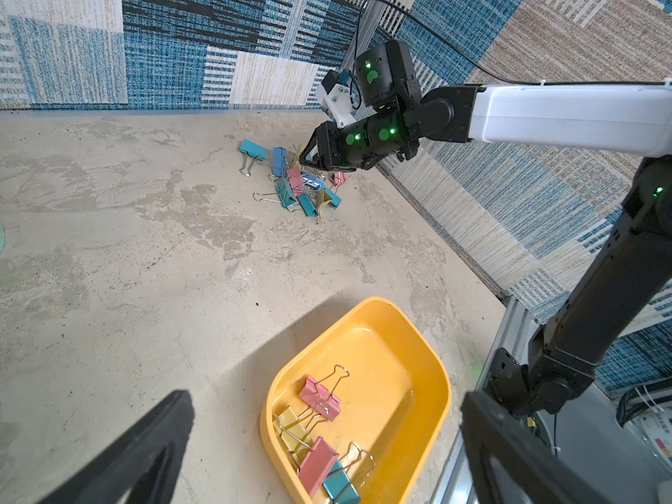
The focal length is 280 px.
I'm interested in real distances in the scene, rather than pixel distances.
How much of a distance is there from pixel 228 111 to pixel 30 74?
317mm

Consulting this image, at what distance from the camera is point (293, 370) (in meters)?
0.318

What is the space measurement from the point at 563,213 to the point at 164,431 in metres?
0.759

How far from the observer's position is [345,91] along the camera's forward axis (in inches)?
17.34

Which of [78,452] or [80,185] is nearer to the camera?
[78,452]

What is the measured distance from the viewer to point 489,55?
59.6 cm

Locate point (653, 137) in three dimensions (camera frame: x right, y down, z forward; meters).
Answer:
(0.312, -0.105, 0.282)

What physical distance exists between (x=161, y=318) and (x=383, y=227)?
18.07 inches

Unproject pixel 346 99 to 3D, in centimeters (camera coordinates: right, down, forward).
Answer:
(1.6, -22.6, 44.1)

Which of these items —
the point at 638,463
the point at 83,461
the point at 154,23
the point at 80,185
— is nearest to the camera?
the point at 83,461

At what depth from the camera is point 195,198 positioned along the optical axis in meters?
0.440

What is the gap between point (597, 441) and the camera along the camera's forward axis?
0.550m

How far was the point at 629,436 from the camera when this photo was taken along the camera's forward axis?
603mm

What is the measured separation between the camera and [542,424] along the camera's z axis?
1.616ft

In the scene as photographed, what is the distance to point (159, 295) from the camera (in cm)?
33.6

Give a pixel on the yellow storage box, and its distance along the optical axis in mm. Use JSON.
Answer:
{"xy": [381, 349], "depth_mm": 444}

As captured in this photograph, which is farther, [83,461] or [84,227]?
[84,227]

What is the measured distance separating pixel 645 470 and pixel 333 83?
0.876 meters
